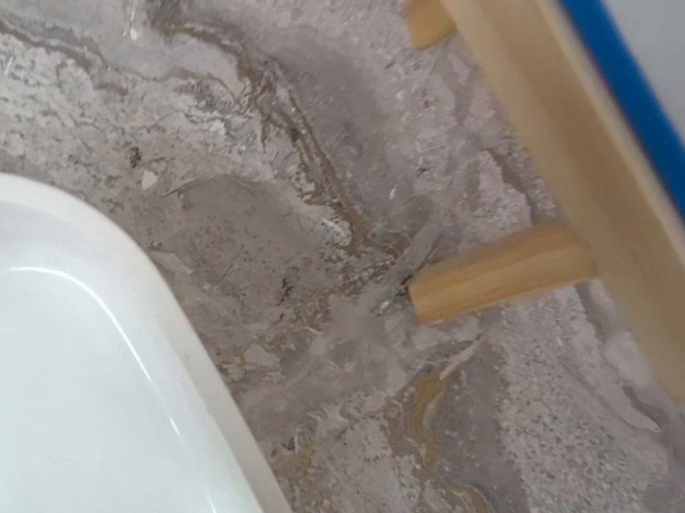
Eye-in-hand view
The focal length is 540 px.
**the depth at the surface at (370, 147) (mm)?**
205 millimeters

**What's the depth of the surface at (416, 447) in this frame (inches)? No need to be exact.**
8 inches

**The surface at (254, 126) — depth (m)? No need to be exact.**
0.19 meters

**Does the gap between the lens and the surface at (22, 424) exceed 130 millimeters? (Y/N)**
Y

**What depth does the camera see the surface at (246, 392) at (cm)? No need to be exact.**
19 centimeters

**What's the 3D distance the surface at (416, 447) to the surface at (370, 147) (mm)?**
103 millimeters

